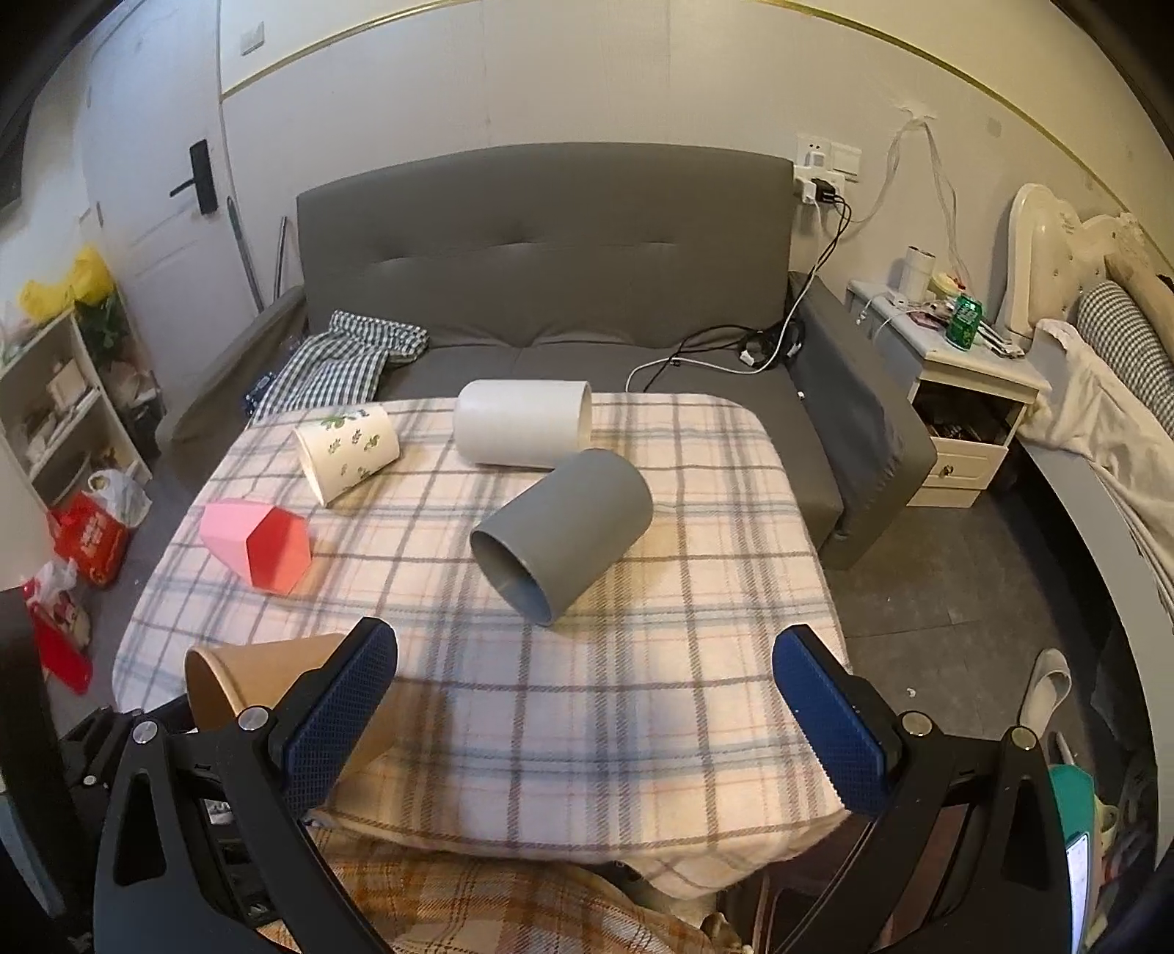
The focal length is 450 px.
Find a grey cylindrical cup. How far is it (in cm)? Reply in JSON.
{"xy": [552, 541], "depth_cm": 23.8}
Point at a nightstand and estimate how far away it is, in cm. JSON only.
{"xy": [952, 385], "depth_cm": 70.1}
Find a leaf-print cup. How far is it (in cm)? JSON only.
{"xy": [344, 445], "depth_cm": 32.2}
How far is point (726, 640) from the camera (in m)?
0.259
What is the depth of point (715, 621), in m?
0.269
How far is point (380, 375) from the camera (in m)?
0.813
